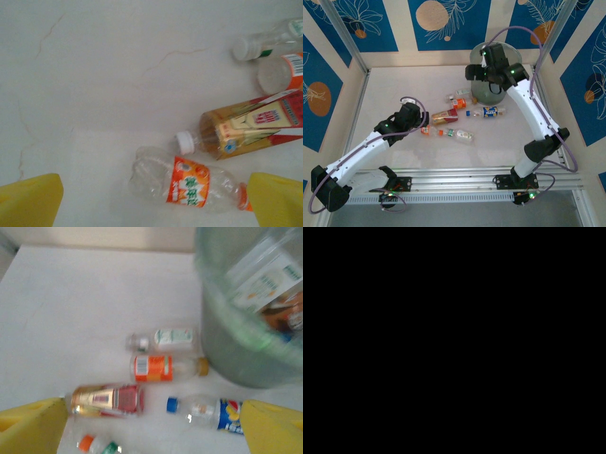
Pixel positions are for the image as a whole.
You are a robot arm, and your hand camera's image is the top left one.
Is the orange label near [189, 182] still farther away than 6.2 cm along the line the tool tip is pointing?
yep
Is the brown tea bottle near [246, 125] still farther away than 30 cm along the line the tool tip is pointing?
nope
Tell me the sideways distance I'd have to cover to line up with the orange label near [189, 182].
3.9 cm right
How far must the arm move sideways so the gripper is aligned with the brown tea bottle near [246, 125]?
11.0 cm right
